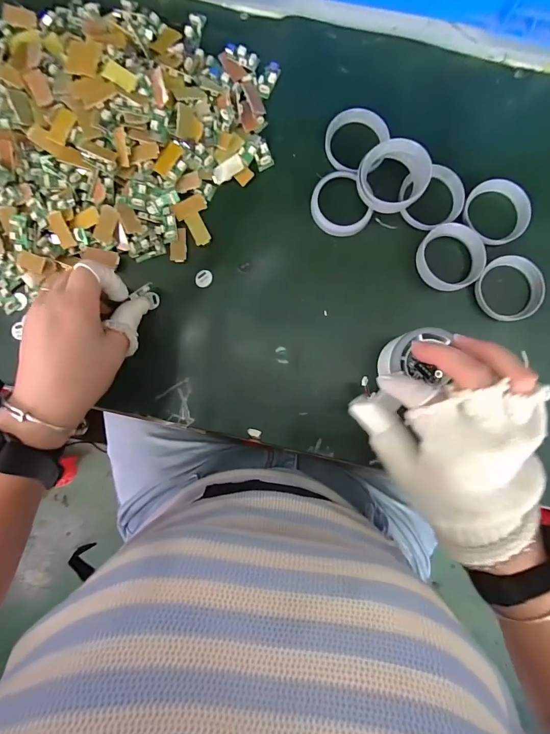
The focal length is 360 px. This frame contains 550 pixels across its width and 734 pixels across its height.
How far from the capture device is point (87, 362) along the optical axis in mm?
272

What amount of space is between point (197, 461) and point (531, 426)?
38.5cm

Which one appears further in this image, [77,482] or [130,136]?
[77,482]

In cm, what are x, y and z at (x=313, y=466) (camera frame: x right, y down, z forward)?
(4.8, 12.4, 44.3)

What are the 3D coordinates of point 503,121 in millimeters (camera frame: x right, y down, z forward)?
(226, -244, 354)

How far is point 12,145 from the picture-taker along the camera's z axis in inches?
12.88

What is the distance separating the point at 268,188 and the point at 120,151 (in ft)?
0.458

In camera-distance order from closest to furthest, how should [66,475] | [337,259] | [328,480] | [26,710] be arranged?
1. [26,710]
2. [337,259]
3. [328,480]
4. [66,475]

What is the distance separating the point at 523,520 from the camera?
9.13 inches

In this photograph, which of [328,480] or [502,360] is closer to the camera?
[502,360]

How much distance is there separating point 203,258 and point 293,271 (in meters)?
0.086

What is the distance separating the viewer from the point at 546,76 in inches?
13.68

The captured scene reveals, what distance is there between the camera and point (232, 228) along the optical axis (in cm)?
33.5

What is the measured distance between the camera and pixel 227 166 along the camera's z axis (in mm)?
340

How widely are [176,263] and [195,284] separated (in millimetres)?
30

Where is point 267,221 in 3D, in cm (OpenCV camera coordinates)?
(-0.7, -13.7, 33.5)

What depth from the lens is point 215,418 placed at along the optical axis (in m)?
0.330

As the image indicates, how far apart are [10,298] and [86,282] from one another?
0.420ft

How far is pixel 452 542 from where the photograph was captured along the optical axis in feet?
0.798

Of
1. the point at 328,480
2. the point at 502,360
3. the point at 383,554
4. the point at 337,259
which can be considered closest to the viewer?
the point at 502,360

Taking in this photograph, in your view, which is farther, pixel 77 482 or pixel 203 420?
pixel 77 482

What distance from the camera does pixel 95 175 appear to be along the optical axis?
32.9cm

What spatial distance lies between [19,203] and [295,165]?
0.849ft
